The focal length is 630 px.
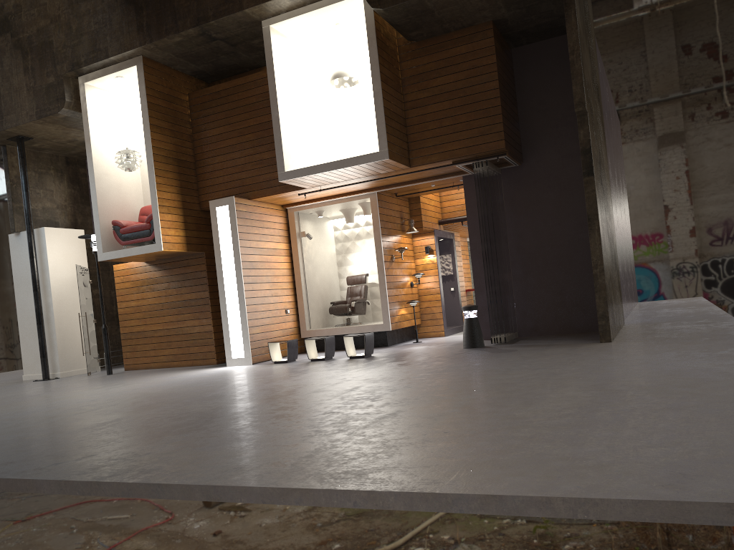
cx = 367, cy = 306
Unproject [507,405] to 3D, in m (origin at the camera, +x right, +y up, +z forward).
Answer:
(1.08, -0.77, 4.91)

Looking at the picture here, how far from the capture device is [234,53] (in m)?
11.7

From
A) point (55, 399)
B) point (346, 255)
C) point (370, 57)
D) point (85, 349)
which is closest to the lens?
point (55, 399)

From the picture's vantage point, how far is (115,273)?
1347 centimetres

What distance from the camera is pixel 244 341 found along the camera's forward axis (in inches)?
455

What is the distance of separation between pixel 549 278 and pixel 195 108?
7.46 metres

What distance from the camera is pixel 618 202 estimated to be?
48.5 feet

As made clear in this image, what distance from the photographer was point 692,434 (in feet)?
11.4

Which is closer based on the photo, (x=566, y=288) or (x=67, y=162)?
(x=566, y=288)

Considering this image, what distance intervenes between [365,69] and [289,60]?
1.47 metres

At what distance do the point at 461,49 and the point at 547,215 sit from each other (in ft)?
10.3

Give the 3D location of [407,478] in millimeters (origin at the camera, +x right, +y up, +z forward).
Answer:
(205, -870, 3220)

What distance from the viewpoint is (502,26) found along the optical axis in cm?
1014

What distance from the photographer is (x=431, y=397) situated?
18.6 ft

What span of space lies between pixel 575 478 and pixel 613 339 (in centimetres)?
686

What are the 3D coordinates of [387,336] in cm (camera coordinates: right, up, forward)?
(40, -60, 1250)

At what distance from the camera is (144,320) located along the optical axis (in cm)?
1320

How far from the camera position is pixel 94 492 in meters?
3.87

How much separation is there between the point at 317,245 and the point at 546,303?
16.9 ft

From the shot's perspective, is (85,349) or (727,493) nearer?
(727,493)

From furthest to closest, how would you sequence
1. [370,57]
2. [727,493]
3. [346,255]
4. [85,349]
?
[346,255], [85,349], [370,57], [727,493]

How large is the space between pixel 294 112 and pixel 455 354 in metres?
5.06

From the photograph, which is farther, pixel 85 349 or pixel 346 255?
pixel 346 255
